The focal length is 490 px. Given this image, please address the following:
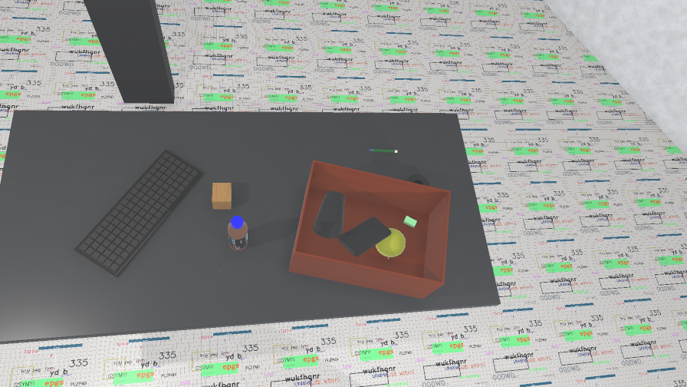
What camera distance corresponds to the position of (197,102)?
100.19 inches

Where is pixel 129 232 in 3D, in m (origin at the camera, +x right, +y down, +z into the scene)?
(-0.561, 0.101, 1.291)

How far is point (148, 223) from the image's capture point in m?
1.308

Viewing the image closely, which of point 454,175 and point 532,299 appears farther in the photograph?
point 532,299

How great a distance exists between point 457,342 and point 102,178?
1663mm

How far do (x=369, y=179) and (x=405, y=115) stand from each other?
381 millimetres

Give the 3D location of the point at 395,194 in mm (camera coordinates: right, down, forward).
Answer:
(146, 3, 1393)

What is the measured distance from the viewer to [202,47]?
2.690 meters

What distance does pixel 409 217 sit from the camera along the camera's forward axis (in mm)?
1451

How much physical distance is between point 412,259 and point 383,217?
0.487ft

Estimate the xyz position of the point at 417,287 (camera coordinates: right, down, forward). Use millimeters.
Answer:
(192, 244, 1280)

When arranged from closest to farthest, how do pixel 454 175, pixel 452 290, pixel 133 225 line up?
1. pixel 133 225
2. pixel 452 290
3. pixel 454 175

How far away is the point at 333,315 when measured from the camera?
131.1 centimetres

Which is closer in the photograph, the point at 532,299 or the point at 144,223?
the point at 144,223

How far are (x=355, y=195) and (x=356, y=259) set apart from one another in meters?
0.189

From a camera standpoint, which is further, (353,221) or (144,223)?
(353,221)

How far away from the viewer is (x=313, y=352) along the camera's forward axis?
213.9cm

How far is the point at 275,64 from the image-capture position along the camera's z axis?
8.952 ft

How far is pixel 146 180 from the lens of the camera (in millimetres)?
1356

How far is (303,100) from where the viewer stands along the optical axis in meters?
2.661

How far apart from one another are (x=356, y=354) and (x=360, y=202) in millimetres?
984

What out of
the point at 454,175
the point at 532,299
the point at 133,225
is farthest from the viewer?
the point at 532,299

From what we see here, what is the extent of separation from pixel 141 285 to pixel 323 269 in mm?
467
